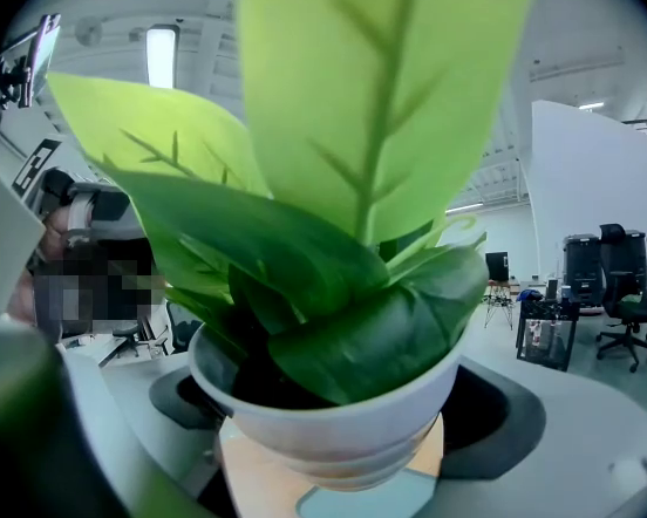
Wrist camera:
Depth reading at pixel <497, 321>?
Answer:
The camera is 2.22 meters from pixel <497, 321>.
Which sits in front relative to the camera, pixel <189, 315> or pixel <485, 328>?
Answer:
Pixel <189, 315>.
Between pixel <494, 253> and pixel <479, 222>, what's closest to the camera?
Answer:
Pixel <494, 253> is nearer.
How long would a straight line from pixel <479, 222> to pixel <182, 328> be?
Answer:
Close to 7.48 meters.
Depth of pixel <488, 321> from the viewer?
Answer:
Somewhere near 2.35 meters.
Estimate the distance between the camera and pixel <182, 328>.
Answer:
I'd estimate 1.77 meters.
